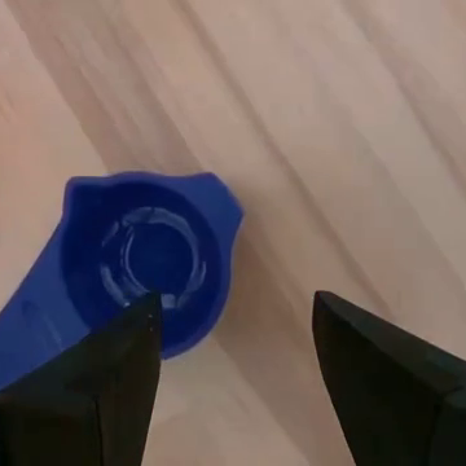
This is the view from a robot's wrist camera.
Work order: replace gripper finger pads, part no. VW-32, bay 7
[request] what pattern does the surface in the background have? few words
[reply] diagonal wood grain
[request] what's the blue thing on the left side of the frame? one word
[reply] cup
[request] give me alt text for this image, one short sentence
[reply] A dark blue cup with a handle sits on a pale wooden surface near two black gripper fingers.
[request] Which side would I find the glossy round-bowled dark blue cup seen at (131, 285) on relative to my fingers, left or right?
[reply] Left
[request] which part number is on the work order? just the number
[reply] VW-32
